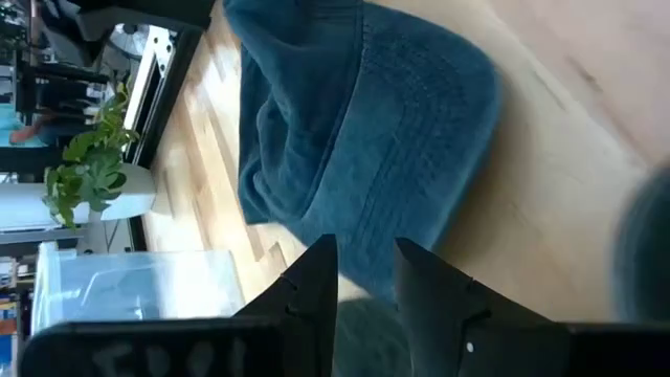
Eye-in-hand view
<question>Tell me if the gripper is on the right or left side of the brim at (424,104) as shown in the photo.
a: right b: left</question>
<answer>b</answer>
<question>In this gripper-camera shot, is the hat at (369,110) positioned within 1.4 in of the fingertips, measured point to point?
a: Yes b: No</question>
<answer>b</answer>
